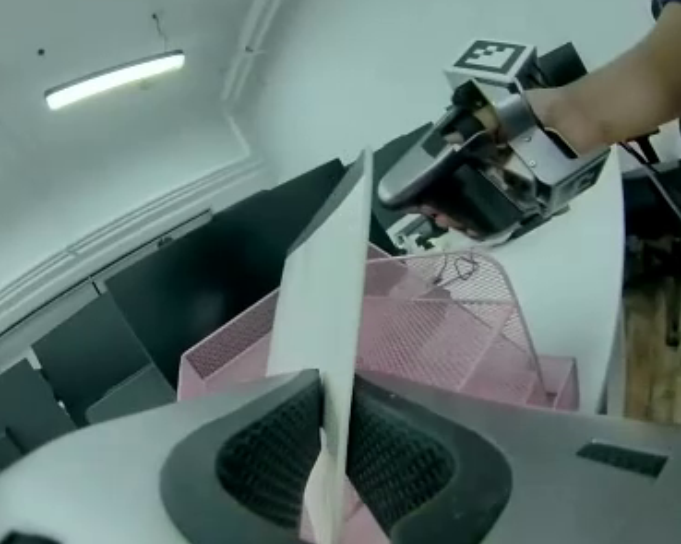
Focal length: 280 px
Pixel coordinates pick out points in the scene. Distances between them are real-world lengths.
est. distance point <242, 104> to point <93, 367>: 3.467 metres
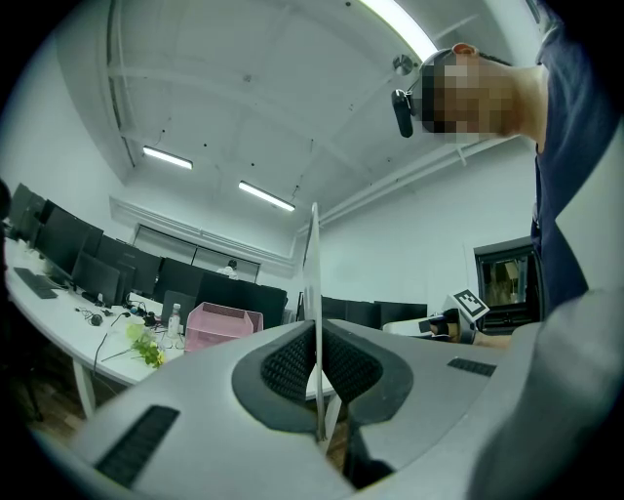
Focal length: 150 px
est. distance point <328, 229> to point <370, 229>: 1.226 metres
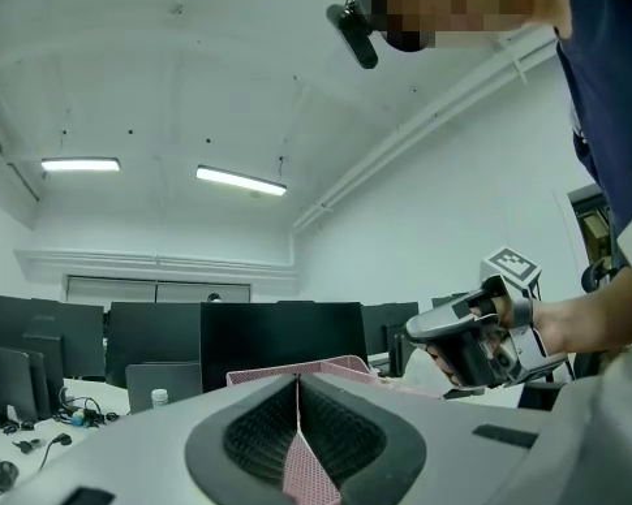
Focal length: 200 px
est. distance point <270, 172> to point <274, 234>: 1.180 metres
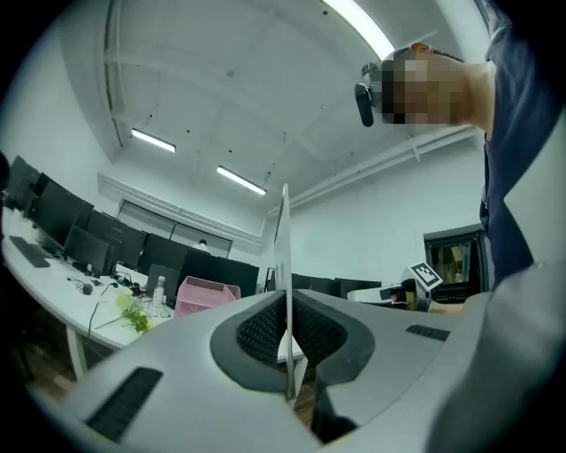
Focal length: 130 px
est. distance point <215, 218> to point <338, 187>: 3.011 metres
